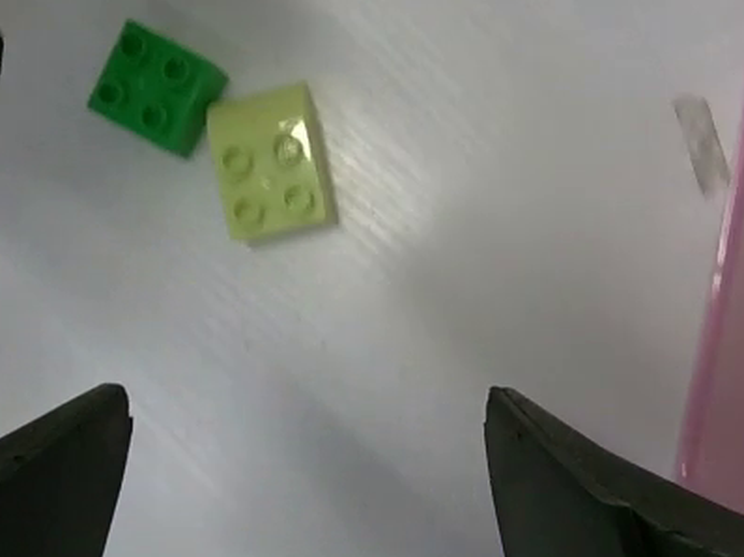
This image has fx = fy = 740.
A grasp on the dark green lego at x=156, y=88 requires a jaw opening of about 3.3cm.
